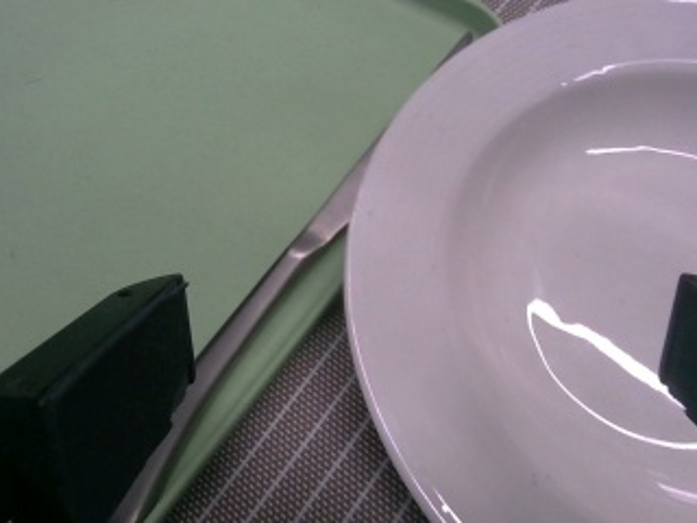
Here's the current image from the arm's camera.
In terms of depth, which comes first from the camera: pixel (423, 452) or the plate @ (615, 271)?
pixel (423, 452)
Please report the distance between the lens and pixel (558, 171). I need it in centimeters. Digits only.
17.2
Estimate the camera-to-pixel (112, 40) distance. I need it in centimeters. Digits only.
24.2
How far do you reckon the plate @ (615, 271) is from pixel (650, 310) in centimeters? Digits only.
1.7
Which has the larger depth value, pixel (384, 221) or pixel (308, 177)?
pixel (308, 177)
